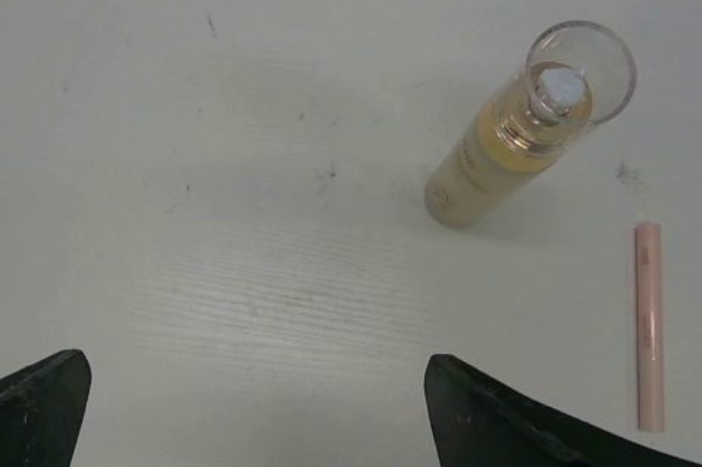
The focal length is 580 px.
If the bottle at pixel x=574, y=82 were knocked straight sideways toward the closer of the photo's left and right edges, which edge would it head for, left or right? Return JSON.
Answer: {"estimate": "right"}
Within the frame, could more equal-width items be lined up side by side to the right of the bottle at pixel x=574, y=82 than to its left? Return JSON.
Answer: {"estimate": "no"}
